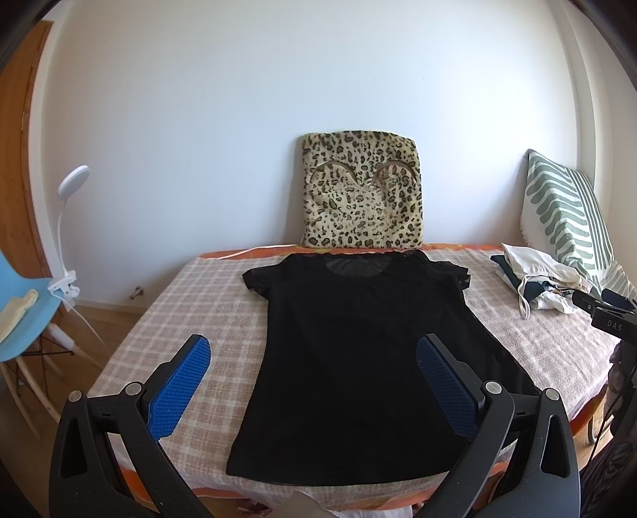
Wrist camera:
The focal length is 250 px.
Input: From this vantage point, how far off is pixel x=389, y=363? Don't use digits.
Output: thirty-one centimetres
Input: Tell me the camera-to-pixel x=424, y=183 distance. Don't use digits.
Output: seventy-two centimetres
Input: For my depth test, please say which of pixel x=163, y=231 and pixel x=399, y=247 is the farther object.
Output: pixel x=163, y=231
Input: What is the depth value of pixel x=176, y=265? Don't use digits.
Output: eighty-nine centimetres
